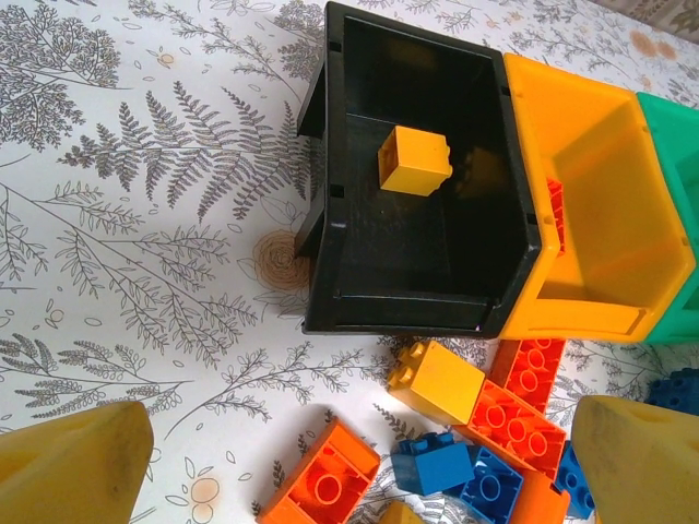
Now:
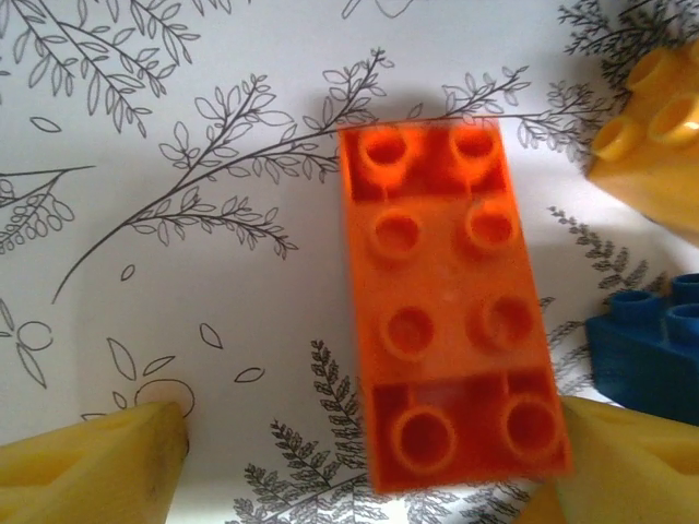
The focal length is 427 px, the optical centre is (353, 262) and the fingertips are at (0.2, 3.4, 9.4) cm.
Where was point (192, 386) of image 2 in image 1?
[219, 482]
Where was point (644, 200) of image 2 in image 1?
[407, 401]
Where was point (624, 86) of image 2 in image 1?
[399, 357]
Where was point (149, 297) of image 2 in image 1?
[206, 438]
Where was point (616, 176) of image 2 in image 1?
[394, 391]
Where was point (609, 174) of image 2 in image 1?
[395, 390]
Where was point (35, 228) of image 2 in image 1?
[164, 406]
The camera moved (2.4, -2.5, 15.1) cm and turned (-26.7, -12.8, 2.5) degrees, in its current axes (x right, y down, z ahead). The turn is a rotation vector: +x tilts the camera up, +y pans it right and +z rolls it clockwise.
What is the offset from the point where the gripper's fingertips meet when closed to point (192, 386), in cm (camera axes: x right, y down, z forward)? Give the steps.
Same point in image 1: (219, 482)
Lens distortion: small
Corrected for the turn = (219, 482) rotated by (26.7, 12.8, -2.5) degrees = (333, 265)
Parallax in x = 333 - 192 = 141 px
Pixels from centre = 333 - 353 = -20 px
Depth = (focal length · move right - pixels from centre · move ahead) / parallax = (427 · 2.4 - (-20) · 15.1) / 141 = (1024.8 - (-302)) / 141 = 1326.8 / 141 = 9.4 cm
Right of the camera = (x - centre x) · depth / focal length = (192 - 353) · 9.4 / 427 = -3.5 cm
Down from the camera = (y - centre y) · depth / focal length = (386 - 262) · 9.4 / 427 = 2.7 cm
From the fingertips = (right, down, depth) - fingertips = (-3.5, 2.7, 9.4) - (0.2, 3.4, 9.4) = (-3.7, -0.7, 0.0) cm
Between the fingers? maybe
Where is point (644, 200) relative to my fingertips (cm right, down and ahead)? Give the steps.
Same point in image 1: (407, 401)
Lens distortion: small
Corrected for the turn = (407, 401) rotated by (26.7, 12.8, -2.5) degrees = (508, 193)
Parallax in x = 508 - 644 = -136 px
Pixels from centre = 508 - 353 = 155 px
Depth = (focal length · move right - pixels from centre · move ahead) / parallax = (427 · 2.4 - 155 · 15.1) / (-136) = (1024.8 - 2340.5) / (-136) = -1315.7 / (-136) = 9.7 cm
Right of the camera = (x - centre x) · depth / focal length = (644 - 353) · 9.7 / 427 = 6.6 cm
Down from the camera = (y - centre y) · depth / focal length = (200 - 262) · 9.7 / 427 = -1.4 cm
From the fingertips = (right, down, depth) - fingertips = (6.6, -1.4, 9.7) - (0.2, 3.4, 9.4) = (6.4, -4.8, 0.3) cm
Between the fingers? no
